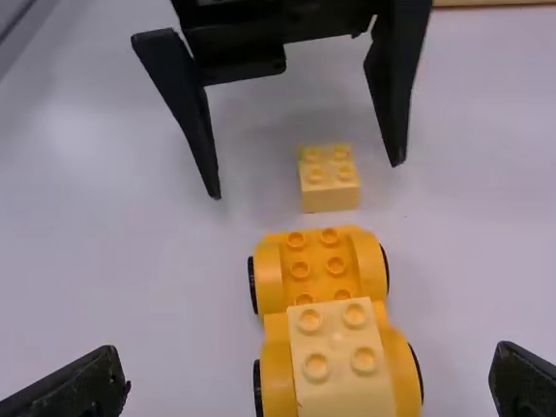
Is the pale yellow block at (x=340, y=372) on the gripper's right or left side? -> right
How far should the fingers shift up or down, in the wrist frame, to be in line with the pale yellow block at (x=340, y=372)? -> 0.024 meters down
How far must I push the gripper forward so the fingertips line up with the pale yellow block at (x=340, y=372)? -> about 0.020 meters
